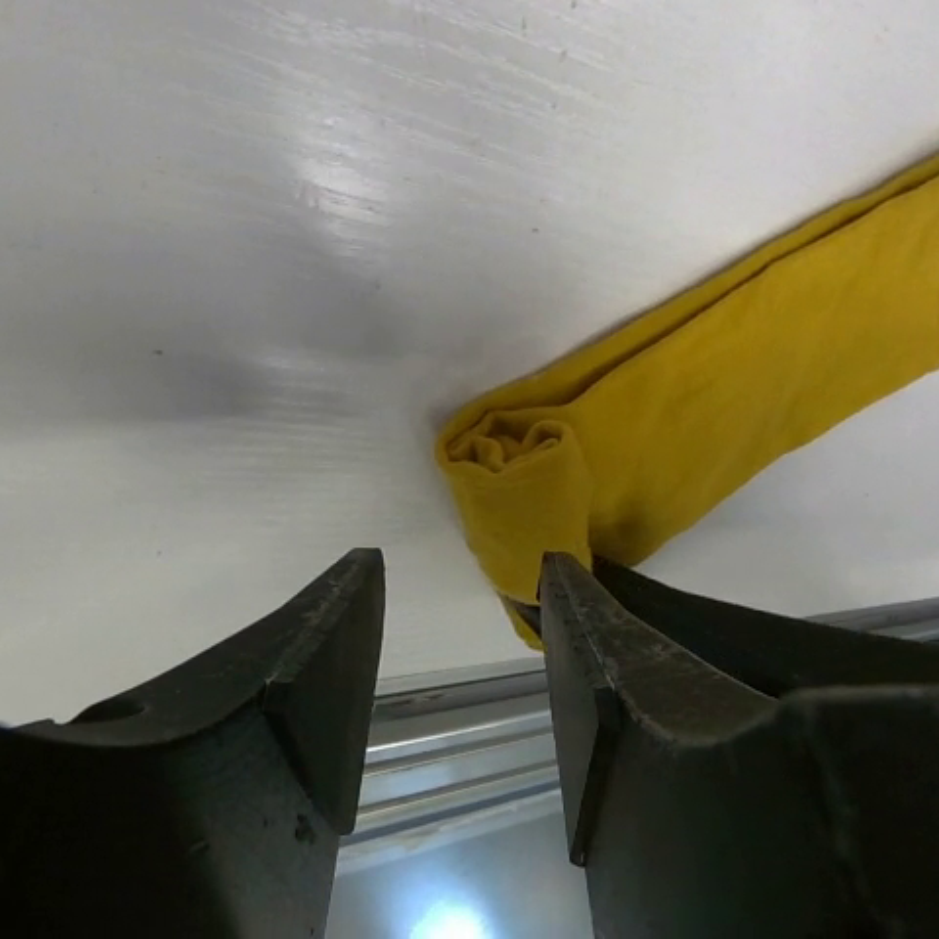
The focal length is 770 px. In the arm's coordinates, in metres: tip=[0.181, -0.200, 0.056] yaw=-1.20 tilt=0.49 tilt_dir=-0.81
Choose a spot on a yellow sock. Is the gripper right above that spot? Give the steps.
Yellow sock: pixel (599, 454)
Where the gripper would land: (374, 429)
Offset right in the image ≈ 0.058 m
Offset up in the image ≈ -0.020 m
Image right, in the arm's axes = (cos(yaw), sin(yaw)) = (cos(-1.20), sin(-1.20)) = (0.362, -0.932)
Image up, in the arm's axes = (-sin(yaw), cos(yaw)) = (0.932, 0.362)
Move = offset right * image right + offset up * image up = 0.058 * (0.362, -0.932) + (-0.020) * (0.932, 0.362) = (0.002, -0.061) m
Goal = tip + move = (0.181, -0.200) + (0.002, -0.061) = (0.183, -0.261) m
Length of the move = sqrt(0.002^2 + (-0.061)^2) = 0.061 m
Lined up (within 0.02 m)? 0.061 >= 0.02, so no
